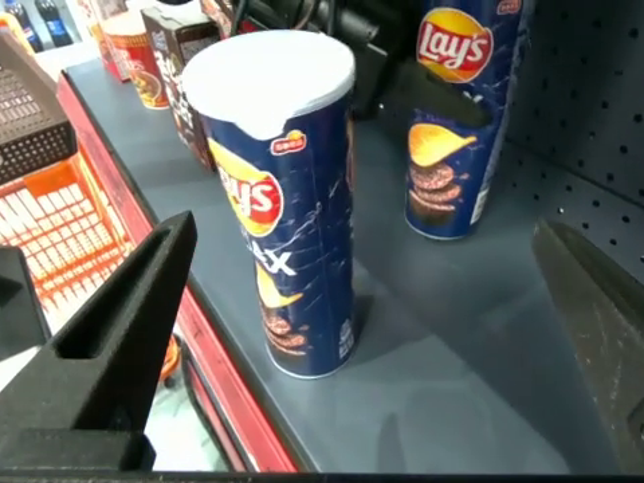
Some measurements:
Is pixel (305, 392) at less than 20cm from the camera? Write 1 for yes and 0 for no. 0
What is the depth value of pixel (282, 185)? 18.6cm
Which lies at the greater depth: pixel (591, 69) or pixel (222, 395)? pixel (222, 395)
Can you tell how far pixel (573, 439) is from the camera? 27.3cm
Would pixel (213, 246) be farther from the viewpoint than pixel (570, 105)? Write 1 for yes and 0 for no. 1
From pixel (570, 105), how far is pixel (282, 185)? 25.2cm
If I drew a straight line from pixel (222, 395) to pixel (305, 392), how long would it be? 7.8cm
